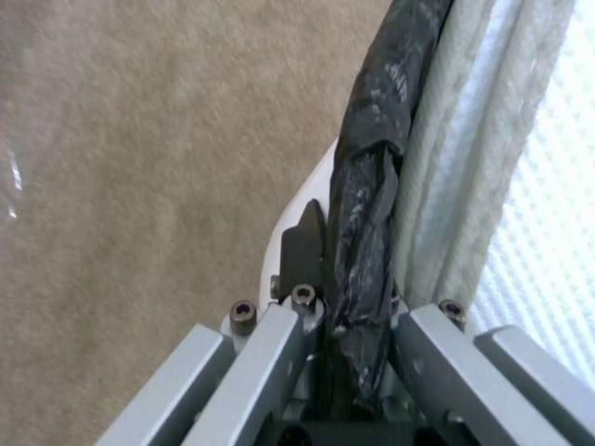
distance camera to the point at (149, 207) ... 0.406 m
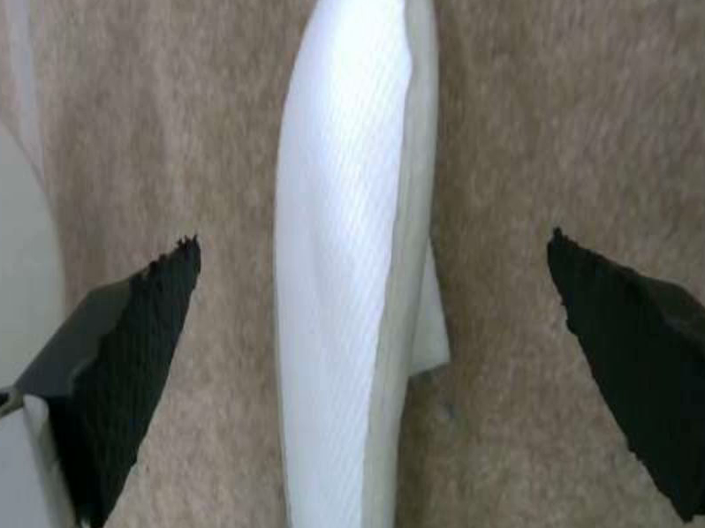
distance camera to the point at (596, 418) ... 0.142 m
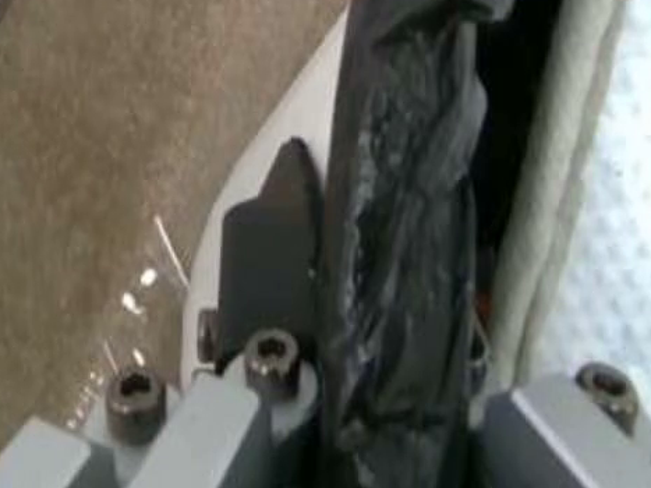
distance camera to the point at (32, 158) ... 0.428 m
